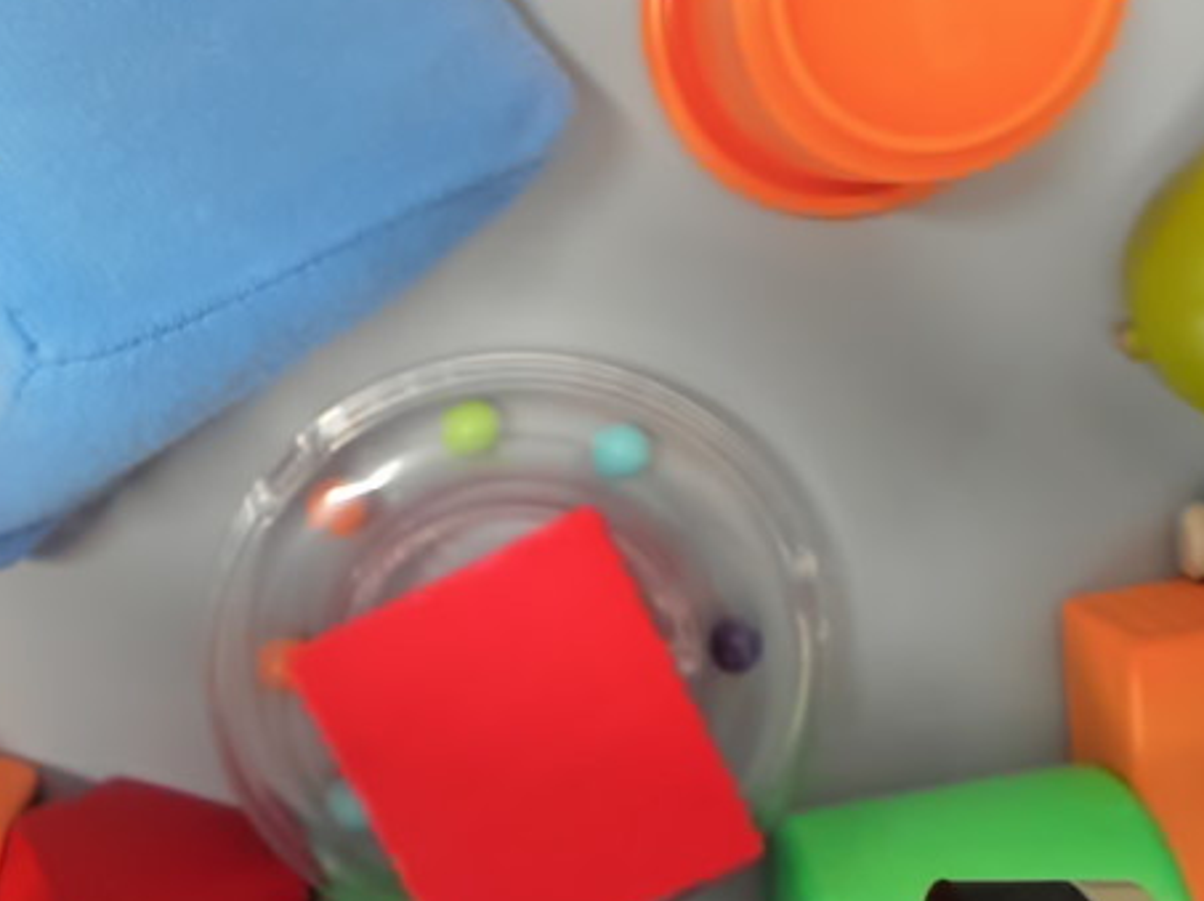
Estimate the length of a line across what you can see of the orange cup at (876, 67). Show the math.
Actual size: about 5.1 cm
Endpoints: (652, 67), (1099, 67)
Size in the image = 1099 - 652 = 447 px
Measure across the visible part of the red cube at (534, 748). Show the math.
Actual size: about 3.9 cm
Endpoints: (376, 827), (679, 677)
Size in the image = sqrt((679 - 376)^2 + (827 - 677)^2) = 338 px
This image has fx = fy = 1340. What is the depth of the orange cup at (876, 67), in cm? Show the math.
Distance = focal length * actual size / size in the image = 1340 * 5.1 / 447 = 15.3 cm
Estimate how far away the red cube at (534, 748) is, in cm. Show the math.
Distance = focal length * actual size / size in the image = 1340 * 3.9 / 338 = 15.5 cm
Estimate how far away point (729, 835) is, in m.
0.159
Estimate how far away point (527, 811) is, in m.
0.157
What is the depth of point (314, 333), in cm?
15.1
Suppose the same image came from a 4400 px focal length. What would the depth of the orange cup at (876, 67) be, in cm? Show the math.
Distance = focal length * actual size / size in the image = 4400 * 5.1 / 447 = 50.2 cm
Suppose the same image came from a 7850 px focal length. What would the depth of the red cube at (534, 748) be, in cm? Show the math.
Distance = focal length * actual size / size in the image = 7850 * 3.9 / 338 = 90.6 cm
